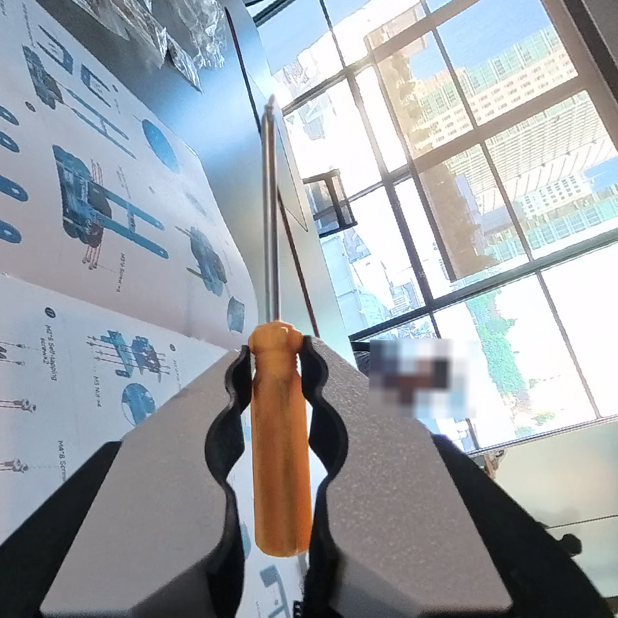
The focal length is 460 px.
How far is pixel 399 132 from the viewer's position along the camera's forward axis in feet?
14.245

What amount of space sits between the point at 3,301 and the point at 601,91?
435.7 cm

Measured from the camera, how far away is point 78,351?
0.674 ft

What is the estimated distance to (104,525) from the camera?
0.225ft

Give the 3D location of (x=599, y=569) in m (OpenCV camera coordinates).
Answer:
(1.838, 1.682, 2.755)

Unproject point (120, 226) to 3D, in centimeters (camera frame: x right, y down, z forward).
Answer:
(-10.6, -4.2, 25.8)

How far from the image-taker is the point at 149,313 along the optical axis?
270 mm

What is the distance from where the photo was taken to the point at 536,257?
358.1cm

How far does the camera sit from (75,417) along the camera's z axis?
18.8cm

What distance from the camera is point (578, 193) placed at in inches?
141.50

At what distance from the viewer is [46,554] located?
63 millimetres

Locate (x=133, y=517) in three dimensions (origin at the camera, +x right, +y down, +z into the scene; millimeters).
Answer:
(-30, 36, 70)

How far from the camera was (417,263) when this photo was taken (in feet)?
12.895

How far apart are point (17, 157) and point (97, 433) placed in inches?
5.03
